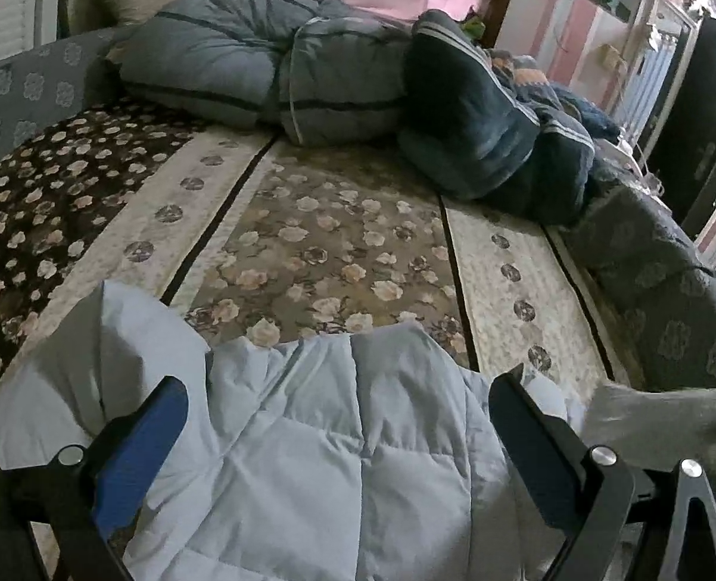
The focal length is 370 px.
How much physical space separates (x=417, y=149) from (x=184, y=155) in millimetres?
527

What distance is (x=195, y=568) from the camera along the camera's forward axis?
0.181m

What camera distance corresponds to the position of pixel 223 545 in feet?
0.675

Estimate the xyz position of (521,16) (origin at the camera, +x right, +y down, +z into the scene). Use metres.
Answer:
(0.826, -1.315, 1.281)

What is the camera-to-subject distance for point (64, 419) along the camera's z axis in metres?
0.234

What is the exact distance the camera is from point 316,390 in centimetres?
33.9

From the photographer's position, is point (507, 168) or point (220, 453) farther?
point (507, 168)

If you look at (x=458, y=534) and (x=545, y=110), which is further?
(x=545, y=110)

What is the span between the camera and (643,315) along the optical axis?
1.885 feet

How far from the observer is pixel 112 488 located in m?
0.059

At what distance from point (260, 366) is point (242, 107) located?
70.7cm

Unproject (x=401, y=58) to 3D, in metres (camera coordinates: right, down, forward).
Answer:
(0.114, -0.560, 0.756)

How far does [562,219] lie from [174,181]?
2.997ft

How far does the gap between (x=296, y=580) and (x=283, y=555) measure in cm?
2.3

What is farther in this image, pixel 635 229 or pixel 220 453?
pixel 635 229

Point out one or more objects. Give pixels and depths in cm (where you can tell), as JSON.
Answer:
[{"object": "bed", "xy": [336, 230], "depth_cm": 61.9}, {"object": "grey-blue rolled duvet", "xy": [264, 70], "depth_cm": 77.2}, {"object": "dark cabinet", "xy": [704, 123]}, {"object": "pale blue quilted jacket", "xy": [311, 492], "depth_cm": 26.3}]

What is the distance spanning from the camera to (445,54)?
686mm

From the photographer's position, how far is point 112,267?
1.445 ft
